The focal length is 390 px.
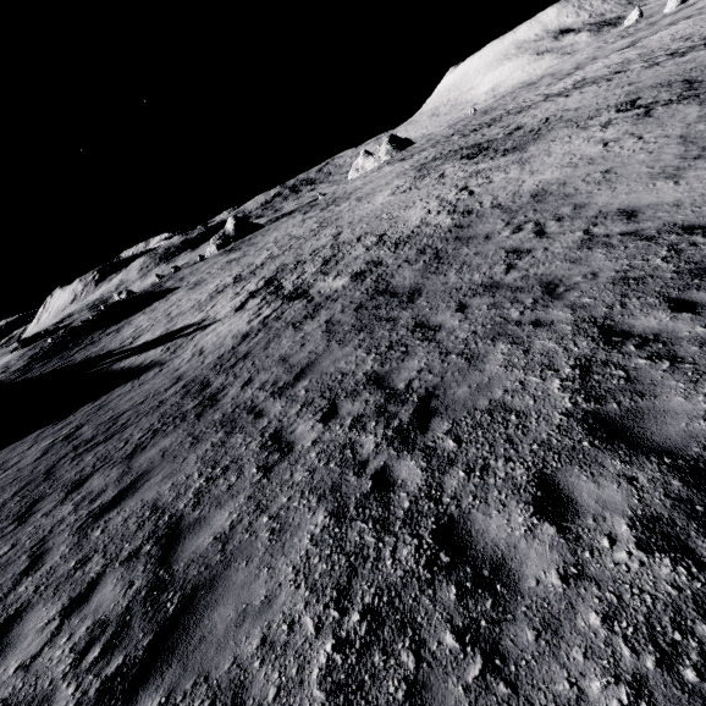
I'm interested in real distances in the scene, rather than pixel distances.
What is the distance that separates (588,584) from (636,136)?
61.4 ft

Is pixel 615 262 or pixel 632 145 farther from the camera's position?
pixel 632 145

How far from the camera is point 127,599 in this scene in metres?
4.89

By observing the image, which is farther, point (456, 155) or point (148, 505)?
point (456, 155)

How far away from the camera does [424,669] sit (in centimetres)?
297

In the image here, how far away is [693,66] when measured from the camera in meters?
21.8

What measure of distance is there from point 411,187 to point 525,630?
112 ft

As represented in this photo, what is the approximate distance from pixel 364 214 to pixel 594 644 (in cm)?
3177

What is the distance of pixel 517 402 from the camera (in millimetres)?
5282

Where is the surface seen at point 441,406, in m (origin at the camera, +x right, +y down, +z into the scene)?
(1.35, 0.79, 5.92)

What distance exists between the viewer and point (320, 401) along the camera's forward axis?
306 inches

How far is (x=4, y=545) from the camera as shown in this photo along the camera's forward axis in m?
7.40

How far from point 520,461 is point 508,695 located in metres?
2.20

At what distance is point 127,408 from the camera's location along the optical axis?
41.9 feet

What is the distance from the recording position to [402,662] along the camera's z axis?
10.1 feet

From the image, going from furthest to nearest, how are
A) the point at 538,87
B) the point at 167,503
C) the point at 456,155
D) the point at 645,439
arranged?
the point at 538,87 > the point at 456,155 > the point at 167,503 > the point at 645,439

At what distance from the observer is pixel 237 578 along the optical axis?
14.8 ft

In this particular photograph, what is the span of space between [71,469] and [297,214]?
66.7m

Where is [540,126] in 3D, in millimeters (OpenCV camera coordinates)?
(14327, -17339, 28859)

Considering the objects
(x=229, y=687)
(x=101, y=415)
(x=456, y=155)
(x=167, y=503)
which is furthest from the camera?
(x=456, y=155)

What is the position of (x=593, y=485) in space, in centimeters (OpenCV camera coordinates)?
(232, 127, 375)

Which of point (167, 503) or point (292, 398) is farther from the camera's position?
point (292, 398)

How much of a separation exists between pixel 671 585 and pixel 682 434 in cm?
166
